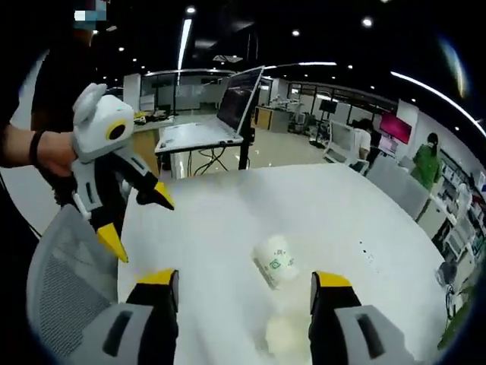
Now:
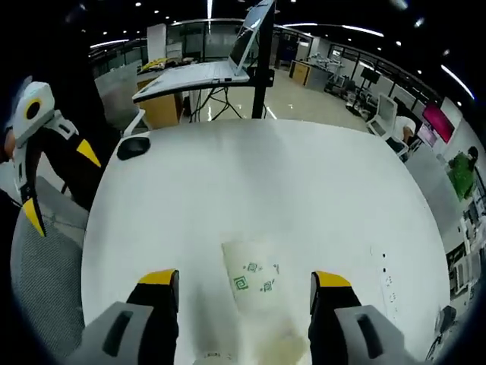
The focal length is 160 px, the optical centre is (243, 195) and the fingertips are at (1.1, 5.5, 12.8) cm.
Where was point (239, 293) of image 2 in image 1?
[275, 271]
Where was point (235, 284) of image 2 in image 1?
[270, 266]
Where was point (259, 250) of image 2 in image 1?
[280, 243]
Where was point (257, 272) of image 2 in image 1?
[283, 255]
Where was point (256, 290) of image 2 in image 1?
[285, 266]
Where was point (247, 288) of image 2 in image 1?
[280, 266]
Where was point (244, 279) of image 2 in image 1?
[277, 260]
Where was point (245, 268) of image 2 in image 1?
[275, 253]
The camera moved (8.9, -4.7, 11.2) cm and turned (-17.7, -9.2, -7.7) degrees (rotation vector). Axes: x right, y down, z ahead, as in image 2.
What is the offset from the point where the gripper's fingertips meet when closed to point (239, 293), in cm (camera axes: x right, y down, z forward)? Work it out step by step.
Same point in image 1: (275, 271)
Lens distortion: significant, but it mostly cancels in the depth
Without the rotation = (275, 271) rotated by (17.7, 9.2, 7.7) degrees = (292, 223)
Disparity in y = 223 - 293 = -70 px
Pixels from centre = 223 - 195 = 28 px
Depth = (focal length · move down - pixels from centre · move ahead) / disparity = (160 · (-4.7) - 28 · 11.2) / (-70) = (-752 - 313.6) / (-70) = -1065.6 / (-70) = 15.2 cm
Right of the camera ≈ -0.4 cm
Down from the camera ≈ 10.7 cm
From the fingertips = (right, down, depth) - fingertips = (-0.4, 10.7, 15.2) - (1.1, 5.5, 12.8) = (-1.5, 5.2, 2.4) cm
Between the fingers? no
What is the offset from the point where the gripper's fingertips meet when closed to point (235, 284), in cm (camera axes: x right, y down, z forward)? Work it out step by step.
Same point in image 1: (270, 266)
Lens distortion: significant, but it mostly cancels in the depth
Without the rotation = (270, 266) rotated by (17.7, 9.2, 7.7) degrees = (288, 218)
Disparity in y = 218 - 284 = -66 px
Pixels from centre = 218 - 195 = 23 px
Depth = (focal length · move down - pixels from centre · move ahead) / disparity = (160 · (-4.7) - 23 · 11.2) / (-66) = (-752 - 257.6) / (-66) = -1009.6 / (-66) = 15.3 cm
Right of the camera ≈ -0.9 cm
Down from the camera ≈ 9.5 cm
From the fingertips = (right, down, depth) - fingertips = (-0.9, 9.5, 15.3) - (1.1, 5.5, 12.8) = (-2.0, 4.0, 2.5) cm
Between the fingers? no
